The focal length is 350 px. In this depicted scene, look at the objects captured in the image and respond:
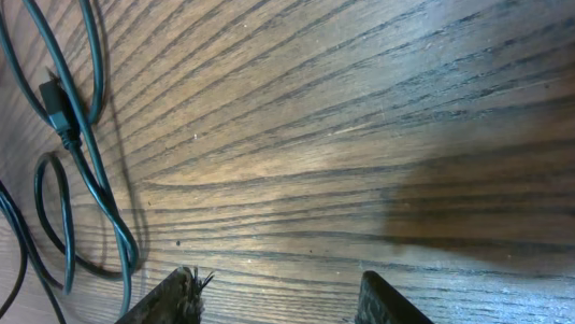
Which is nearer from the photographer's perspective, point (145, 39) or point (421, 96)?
point (421, 96)

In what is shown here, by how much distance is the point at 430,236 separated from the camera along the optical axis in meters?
0.101

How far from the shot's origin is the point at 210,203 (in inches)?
5.89

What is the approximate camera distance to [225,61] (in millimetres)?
122

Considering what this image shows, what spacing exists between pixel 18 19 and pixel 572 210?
0.862 feet

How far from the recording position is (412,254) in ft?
0.346

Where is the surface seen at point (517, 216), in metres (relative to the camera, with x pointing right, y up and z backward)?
(0.057, -0.014, -0.087)

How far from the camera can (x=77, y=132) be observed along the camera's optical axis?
187mm

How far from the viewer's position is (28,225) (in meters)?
0.282

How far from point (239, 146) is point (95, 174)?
0.368 feet

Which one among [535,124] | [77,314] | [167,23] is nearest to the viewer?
[535,124]

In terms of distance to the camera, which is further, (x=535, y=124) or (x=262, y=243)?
(x=262, y=243)

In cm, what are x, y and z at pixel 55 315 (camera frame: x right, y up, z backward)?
(-21.5, -14.2, -31.7)

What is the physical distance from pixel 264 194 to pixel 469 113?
0.241 ft

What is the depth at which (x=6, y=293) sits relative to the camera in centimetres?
38.9

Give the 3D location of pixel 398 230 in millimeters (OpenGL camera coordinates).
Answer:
(33, -21, -106)

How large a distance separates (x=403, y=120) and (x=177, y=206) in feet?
0.367

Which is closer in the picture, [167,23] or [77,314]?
[167,23]

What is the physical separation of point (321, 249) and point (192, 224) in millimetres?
67

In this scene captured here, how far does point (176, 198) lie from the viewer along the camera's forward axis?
0.162m

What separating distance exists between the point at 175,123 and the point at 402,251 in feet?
0.331

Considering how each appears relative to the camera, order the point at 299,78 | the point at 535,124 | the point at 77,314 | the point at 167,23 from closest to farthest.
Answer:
the point at 535,124, the point at 299,78, the point at 167,23, the point at 77,314

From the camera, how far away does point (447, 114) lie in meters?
0.089
